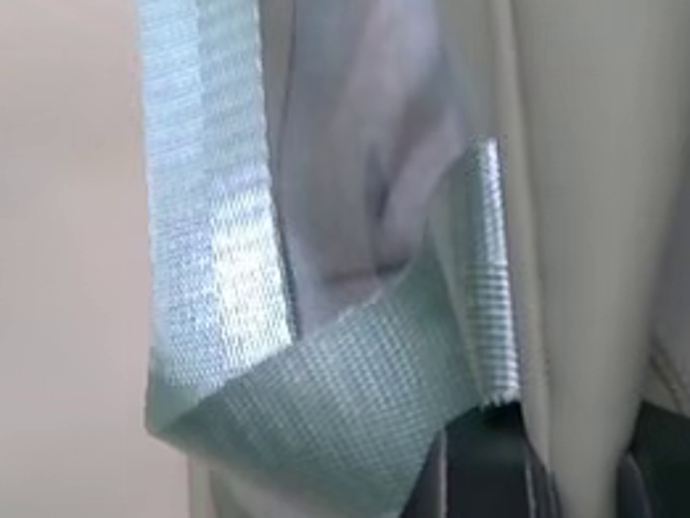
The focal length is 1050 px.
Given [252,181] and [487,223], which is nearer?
[487,223]

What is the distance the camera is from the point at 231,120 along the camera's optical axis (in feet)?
0.45

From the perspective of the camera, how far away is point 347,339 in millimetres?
111

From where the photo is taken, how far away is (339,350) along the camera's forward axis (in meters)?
0.11

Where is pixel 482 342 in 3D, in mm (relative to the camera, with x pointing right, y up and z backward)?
(11, -7, -83)

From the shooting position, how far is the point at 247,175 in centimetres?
13.2

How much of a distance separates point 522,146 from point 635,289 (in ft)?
0.04

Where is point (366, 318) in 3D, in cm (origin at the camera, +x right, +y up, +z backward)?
(0.2, -0.6, -11.1)

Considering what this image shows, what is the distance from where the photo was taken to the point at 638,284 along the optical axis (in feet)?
0.25

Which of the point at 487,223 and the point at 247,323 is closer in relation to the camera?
the point at 487,223

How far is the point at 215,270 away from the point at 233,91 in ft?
0.08

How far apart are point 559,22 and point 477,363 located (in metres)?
0.03

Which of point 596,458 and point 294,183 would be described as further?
point 294,183

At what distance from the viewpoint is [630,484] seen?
2.80 inches

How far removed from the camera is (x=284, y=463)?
115 millimetres

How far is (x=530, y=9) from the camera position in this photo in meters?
0.08

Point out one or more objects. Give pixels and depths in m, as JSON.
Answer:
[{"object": "mint strap", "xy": [313, 400], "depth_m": 0.112}]
